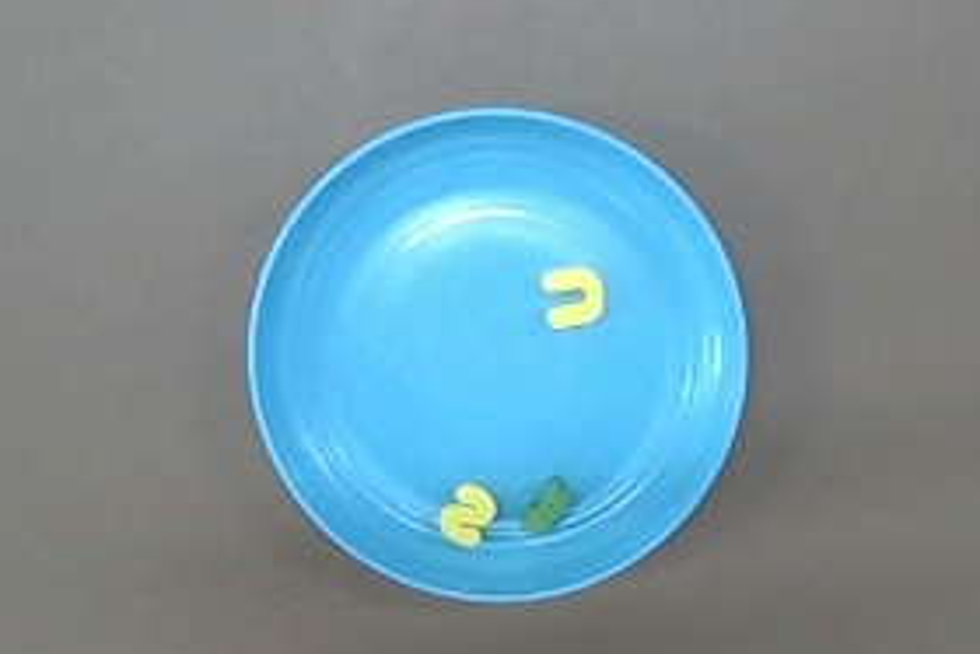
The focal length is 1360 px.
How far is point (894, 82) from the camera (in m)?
0.55
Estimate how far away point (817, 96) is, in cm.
54.6
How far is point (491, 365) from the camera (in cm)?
55.8
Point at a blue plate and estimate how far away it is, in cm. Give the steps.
Location: (414, 375)
Opposite edges: (250, 354), (747, 354)
Apparent size = 747 − 250 = 497 px
Real size ≈ 19.7 cm
Depth = focal length × real size ÷ apparent size = 1360 × 19.7 ÷ 497 = 53.9 cm
